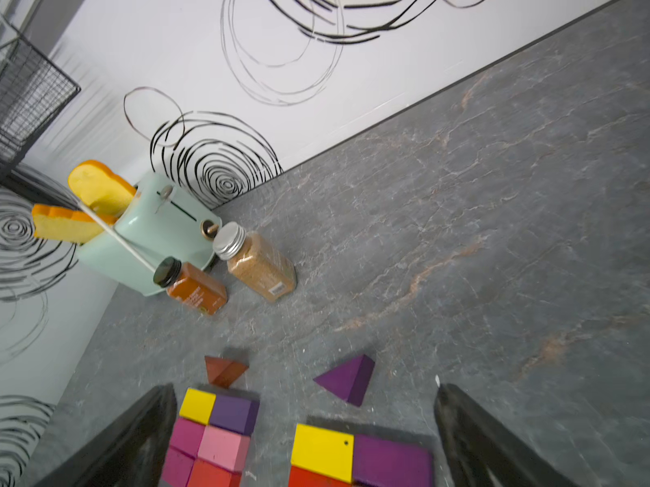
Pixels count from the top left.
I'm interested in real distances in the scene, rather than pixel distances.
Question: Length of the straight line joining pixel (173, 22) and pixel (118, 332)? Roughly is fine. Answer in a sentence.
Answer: Pixel (173, 22) and pixel (118, 332) sit about 574 mm from each other.

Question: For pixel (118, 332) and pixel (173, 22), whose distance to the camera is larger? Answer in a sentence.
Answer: Of pixel (118, 332) and pixel (173, 22), the one farther from the camera is pixel (118, 332).

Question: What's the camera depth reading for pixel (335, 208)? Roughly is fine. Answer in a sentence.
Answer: The image puts pixel (335, 208) at a depth of 422 mm.

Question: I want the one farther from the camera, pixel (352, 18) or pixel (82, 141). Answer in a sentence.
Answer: In this photo, of pixel (352, 18) and pixel (82, 141), the more distant one is pixel (82, 141).

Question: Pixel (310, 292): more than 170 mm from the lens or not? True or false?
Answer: True

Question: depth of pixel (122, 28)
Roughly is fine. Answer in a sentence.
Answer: The camera is separated from pixel (122, 28) by 421 mm.

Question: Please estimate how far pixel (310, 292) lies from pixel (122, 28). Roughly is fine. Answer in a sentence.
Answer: Pixel (122, 28) lies at a distance from pixel (310, 292) of about 502 mm.

